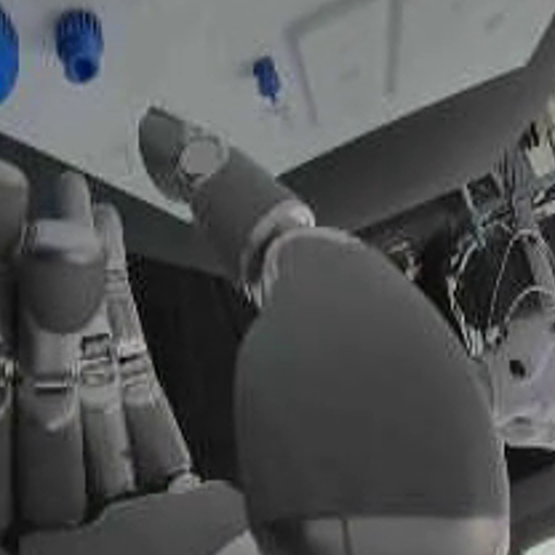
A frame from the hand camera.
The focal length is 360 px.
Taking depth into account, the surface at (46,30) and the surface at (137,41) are 4.5 cm apart.
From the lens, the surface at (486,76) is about 30.3 cm away.
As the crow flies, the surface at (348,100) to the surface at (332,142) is 7.1 cm.
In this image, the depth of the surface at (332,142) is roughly 33.5 cm.
